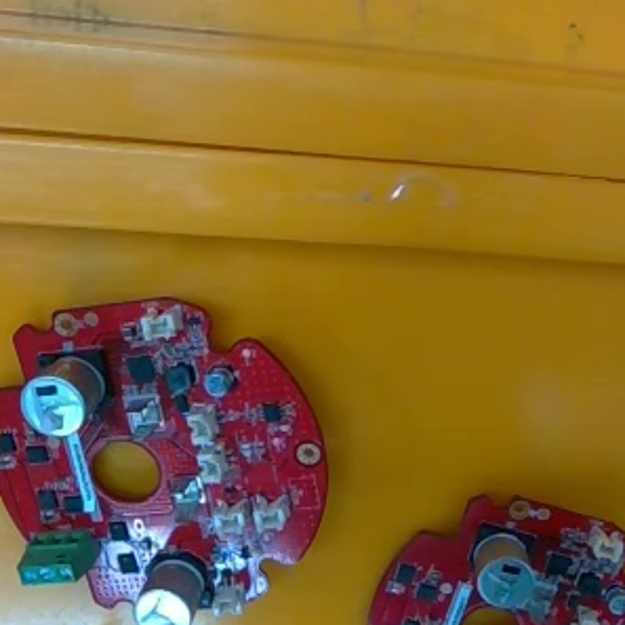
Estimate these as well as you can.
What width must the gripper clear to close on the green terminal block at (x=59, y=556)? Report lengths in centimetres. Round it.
2 centimetres.
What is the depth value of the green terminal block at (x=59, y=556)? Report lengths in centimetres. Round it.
22 centimetres.
